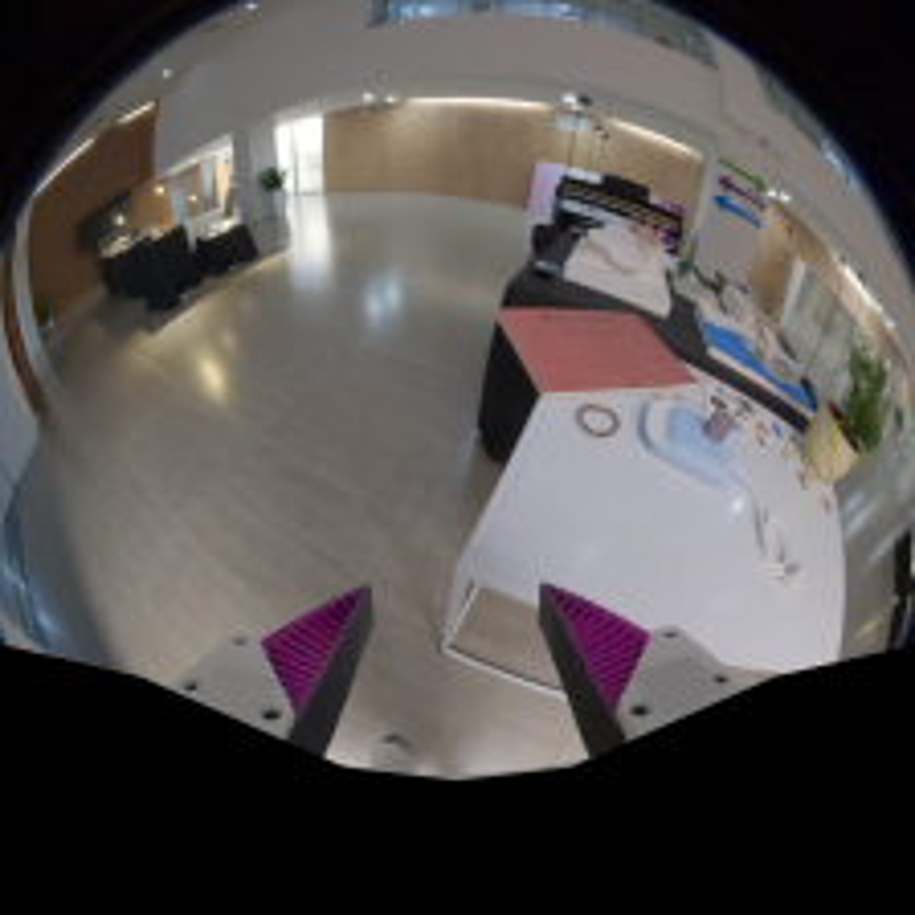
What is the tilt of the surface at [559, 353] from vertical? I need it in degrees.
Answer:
89°
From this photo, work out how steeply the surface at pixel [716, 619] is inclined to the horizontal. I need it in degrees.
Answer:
0°
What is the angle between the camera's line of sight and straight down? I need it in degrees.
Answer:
38°
